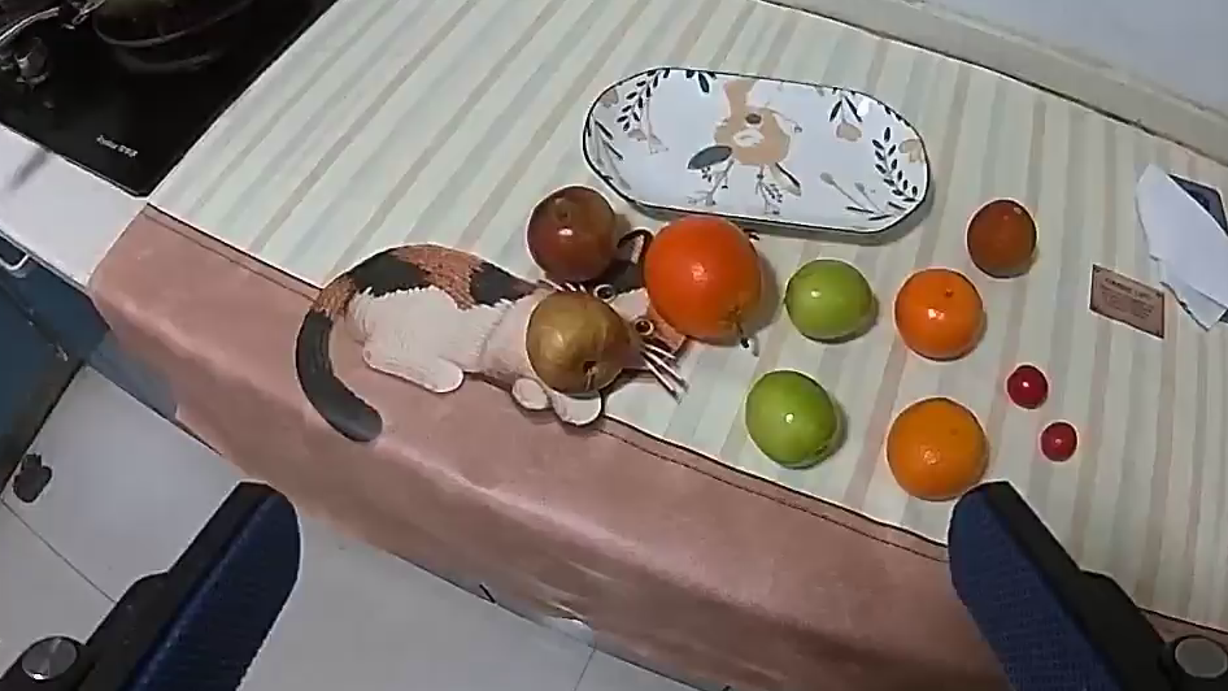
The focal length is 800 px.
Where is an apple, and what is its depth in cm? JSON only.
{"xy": [791, 414], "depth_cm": 45.7}
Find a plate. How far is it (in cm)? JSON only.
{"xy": [754, 151], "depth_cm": 63.4}
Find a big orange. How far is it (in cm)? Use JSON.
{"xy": [935, 438], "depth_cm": 44.5}
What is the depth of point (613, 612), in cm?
54.3
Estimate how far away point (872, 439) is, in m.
0.492
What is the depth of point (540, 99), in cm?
68.2
